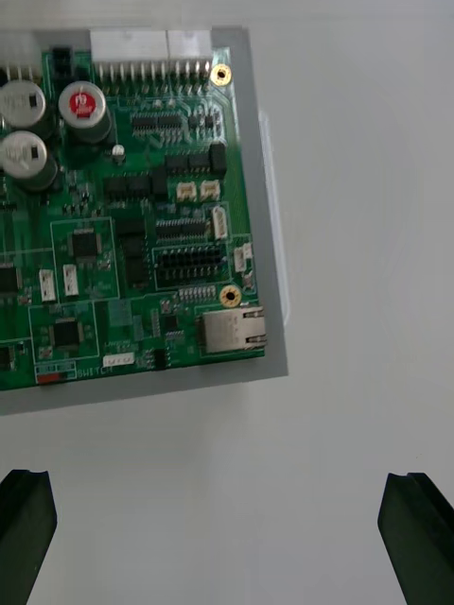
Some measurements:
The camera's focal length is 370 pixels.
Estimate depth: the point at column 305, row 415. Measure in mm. 306 mm.
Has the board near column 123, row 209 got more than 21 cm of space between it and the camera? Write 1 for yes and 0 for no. 0
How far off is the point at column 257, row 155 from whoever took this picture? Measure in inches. 6.5 in.
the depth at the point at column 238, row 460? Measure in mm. 299 mm.
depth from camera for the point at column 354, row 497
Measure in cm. 30.2 cm.
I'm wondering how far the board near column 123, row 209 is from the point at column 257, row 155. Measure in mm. 64 mm.
